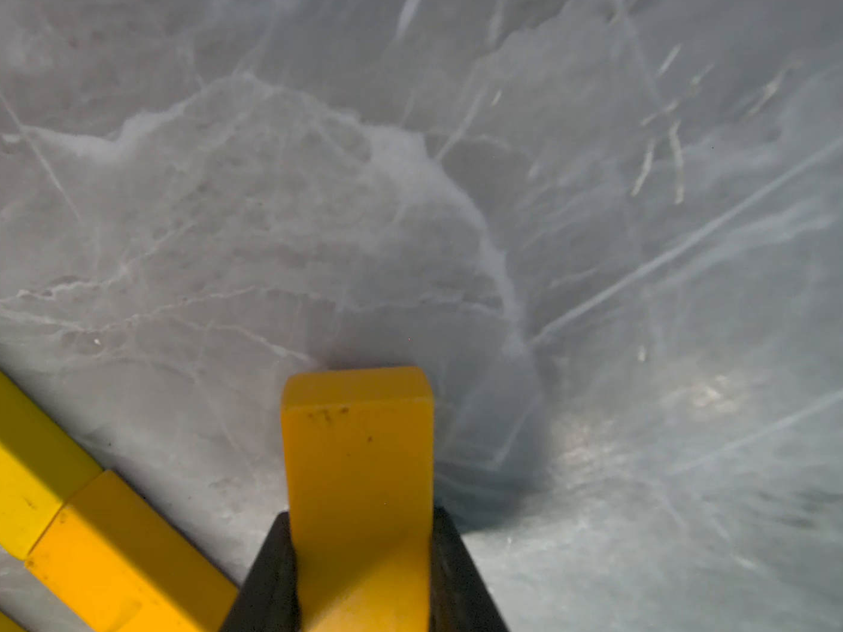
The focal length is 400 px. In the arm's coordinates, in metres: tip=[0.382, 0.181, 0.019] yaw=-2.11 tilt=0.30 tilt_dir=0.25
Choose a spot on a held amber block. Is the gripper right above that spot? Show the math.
Held amber block: at (355, 452)
Going straight down, the gripper lands at: (370, 534)
Error right in the picture ≈ 0.000 m
Error up in the picture ≈ 0.028 m
Picture right, in the arm's axes = (cos(yaw), sin(yaw)) = (cos(-2.11), sin(-2.11)) = (-0.513, -0.858)
Picture up, in the arm's axes = (-sin(yaw), cos(yaw)) = (0.858, -0.513)
Move = error right · picture right + error up · picture up = 0.000 · (-0.513, -0.858) + 0.028 · (0.858, -0.513) = (0.024, -0.014) m
Goal = tip + move = (0.382, 0.181) + (0.024, -0.014) = (0.406, 0.167) m
Distance to move = √(0.024² + (-0.014)²) = 0.028 m
Lined up (within 0.02 m)? 0.028 ≥ 0.02, so no
